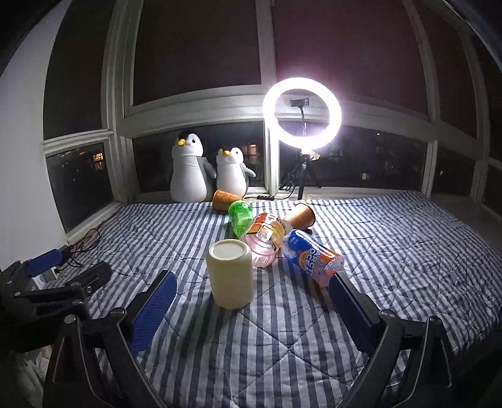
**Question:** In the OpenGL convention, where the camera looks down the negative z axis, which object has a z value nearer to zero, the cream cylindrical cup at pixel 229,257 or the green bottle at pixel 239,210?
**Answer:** the cream cylindrical cup

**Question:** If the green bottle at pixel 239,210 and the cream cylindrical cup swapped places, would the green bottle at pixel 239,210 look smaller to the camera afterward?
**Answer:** no

